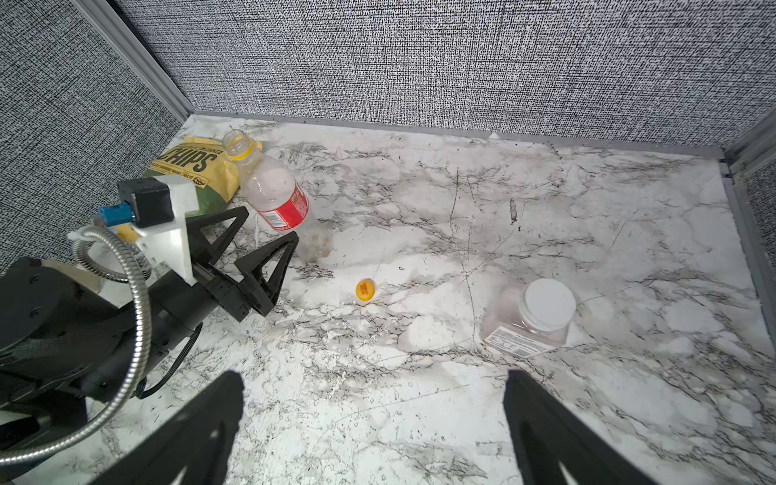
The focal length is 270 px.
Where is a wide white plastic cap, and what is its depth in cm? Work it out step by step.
Pixel: (548, 304)
Edge pixels: (533, 326), (562, 283)
Apparent size = sqrt((562 - 533)^2 + (326 - 283)^2) = 52 px
Actual size ≈ 4.3 cm
Depth = focal length * actual size / apparent size = 270 * 4.3 / 52 = 22.3 cm
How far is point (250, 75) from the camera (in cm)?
63.6
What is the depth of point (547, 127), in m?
0.510
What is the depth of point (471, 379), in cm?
35.2
